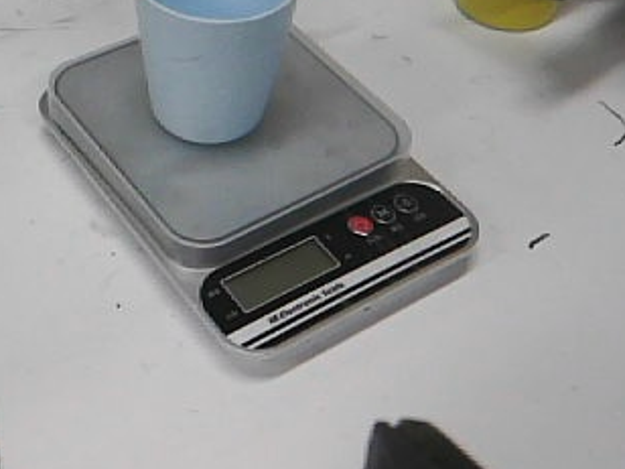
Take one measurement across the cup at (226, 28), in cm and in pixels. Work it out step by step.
Real size: about 6.6 cm
Endpoints: (140, 40), (291, 20)
Apparent size = sqrt((291 - 140)^2 + (40 - 20)^2) = 152 px
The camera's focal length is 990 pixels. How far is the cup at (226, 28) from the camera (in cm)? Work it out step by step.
Distance = focal length * real size / apparent size = 990 * 6.6 / 152 = 43.0 cm
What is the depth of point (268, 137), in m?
0.48
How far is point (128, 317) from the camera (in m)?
0.46
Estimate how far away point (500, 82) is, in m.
0.58
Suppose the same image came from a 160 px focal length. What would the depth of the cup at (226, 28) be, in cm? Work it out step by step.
Distance = focal length * real size / apparent size = 160 * 6.6 / 152 = 6.9 cm
